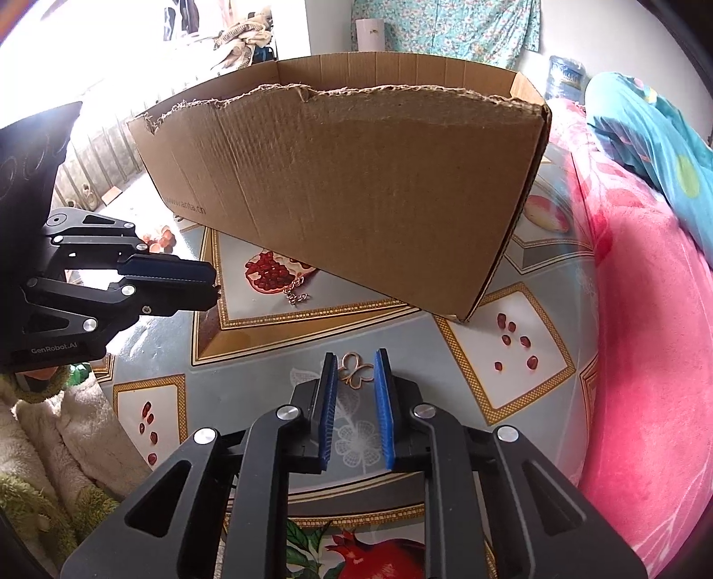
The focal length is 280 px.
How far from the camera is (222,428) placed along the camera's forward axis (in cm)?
11.3

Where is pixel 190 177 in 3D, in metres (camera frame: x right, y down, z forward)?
(-0.117, -0.085, 0.159)

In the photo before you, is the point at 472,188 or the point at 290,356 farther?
the point at 290,356

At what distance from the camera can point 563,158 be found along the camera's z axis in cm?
28.1

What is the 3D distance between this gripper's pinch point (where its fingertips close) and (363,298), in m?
0.043

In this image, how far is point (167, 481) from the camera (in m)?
0.047

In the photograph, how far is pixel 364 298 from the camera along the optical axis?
0.155 m

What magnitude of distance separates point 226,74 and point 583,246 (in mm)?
410

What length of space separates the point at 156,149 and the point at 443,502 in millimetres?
261

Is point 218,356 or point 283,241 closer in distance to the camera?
point 218,356

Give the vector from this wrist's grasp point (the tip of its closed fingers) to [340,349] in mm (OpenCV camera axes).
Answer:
(-7, -8, 8)

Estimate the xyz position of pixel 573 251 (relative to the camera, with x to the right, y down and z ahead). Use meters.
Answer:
(0.181, -0.035, 0.169)

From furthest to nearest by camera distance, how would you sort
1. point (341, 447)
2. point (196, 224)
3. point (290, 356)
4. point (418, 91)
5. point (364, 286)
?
point (196, 224) → point (364, 286) → point (290, 356) → point (341, 447) → point (418, 91)

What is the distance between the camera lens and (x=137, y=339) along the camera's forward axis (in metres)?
0.146

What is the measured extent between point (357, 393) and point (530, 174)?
114 mm

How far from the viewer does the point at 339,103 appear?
0.077 metres

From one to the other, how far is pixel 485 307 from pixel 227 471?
0.478 feet

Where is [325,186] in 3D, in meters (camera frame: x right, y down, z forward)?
(-0.012, -0.047, 0.112)

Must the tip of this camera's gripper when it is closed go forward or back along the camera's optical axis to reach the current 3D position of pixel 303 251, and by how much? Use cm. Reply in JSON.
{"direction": "forward", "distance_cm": 3.3}

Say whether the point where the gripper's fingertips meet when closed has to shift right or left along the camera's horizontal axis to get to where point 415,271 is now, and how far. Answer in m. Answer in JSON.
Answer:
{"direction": "right", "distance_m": 0.028}

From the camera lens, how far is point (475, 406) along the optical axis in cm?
11.2

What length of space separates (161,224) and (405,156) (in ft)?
0.849

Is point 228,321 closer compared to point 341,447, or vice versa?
point 341,447

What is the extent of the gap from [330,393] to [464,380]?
0.068 metres

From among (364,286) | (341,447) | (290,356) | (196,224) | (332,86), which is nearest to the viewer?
(341,447)

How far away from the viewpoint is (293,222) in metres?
0.144

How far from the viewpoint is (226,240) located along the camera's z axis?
196mm
